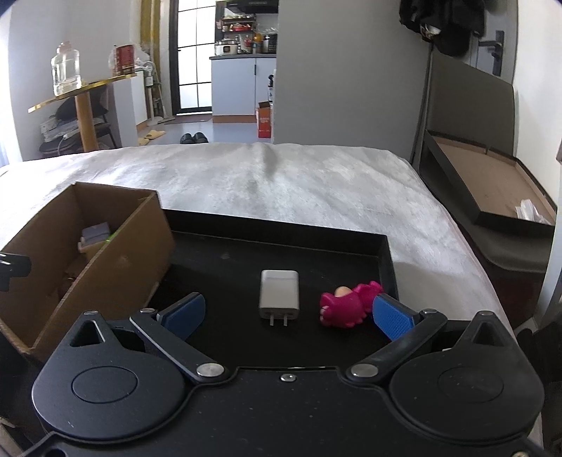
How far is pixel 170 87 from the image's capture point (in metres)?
2.61

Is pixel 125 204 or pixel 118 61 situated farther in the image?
pixel 118 61

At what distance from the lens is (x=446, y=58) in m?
0.53

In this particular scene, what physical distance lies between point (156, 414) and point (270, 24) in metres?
3.11

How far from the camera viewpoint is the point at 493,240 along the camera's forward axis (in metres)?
0.36

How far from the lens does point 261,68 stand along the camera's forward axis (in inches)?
85.21

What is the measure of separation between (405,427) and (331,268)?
25.0cm

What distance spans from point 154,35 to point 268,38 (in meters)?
1.39

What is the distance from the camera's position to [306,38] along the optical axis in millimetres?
1131

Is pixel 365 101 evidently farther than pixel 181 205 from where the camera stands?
Yes

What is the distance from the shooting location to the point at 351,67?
3.969 ft

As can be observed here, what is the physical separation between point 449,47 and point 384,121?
0.64 m

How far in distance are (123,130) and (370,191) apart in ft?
5.71

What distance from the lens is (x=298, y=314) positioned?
0.23 metres

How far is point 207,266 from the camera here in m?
0.28

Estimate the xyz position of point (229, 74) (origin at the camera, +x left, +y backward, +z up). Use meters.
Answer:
(0.581, -2.211, 1.533)

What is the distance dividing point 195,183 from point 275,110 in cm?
109.6

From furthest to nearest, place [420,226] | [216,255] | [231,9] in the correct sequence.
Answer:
[231,9], [420,226], [216,255]

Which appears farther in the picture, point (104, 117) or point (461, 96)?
point (104, 117)

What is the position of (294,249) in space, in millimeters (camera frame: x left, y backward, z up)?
(-8, -306, -23)

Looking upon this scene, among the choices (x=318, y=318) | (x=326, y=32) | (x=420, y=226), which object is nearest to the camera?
(x=318, y=318)

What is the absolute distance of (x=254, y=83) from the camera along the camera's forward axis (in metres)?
2.26

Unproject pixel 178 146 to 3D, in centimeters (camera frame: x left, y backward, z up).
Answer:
(29.5, -63.6, 22.3)
